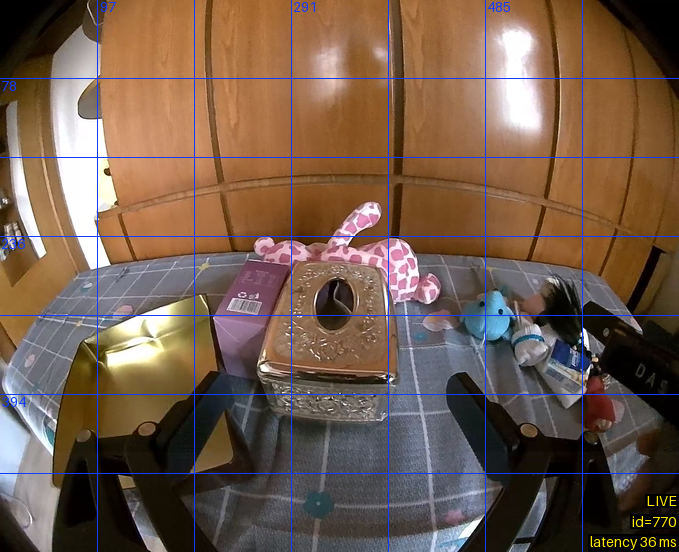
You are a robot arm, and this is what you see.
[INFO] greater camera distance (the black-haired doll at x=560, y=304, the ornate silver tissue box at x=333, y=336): the black-haired doll
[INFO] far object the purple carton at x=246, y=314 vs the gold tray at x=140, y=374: the gold tray
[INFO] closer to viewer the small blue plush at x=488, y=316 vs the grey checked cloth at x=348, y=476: the grey checked cloth
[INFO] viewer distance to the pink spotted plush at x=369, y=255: 33.6 centimetres
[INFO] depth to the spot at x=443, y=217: 54.3 centimetres
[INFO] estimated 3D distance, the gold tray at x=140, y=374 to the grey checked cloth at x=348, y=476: 33.5 centimetres
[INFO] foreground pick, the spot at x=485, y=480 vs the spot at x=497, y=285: the spot at x=485, y=480
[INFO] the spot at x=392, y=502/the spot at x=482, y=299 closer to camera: the spot at x=392, y=502
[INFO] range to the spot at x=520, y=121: 37.4 centimetres
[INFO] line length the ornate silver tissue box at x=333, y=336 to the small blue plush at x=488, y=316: 24.9 centimetres
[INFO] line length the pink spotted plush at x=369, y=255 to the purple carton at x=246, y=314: 17.2 centimetres
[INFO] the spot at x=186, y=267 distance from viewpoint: 55.5 centimetres
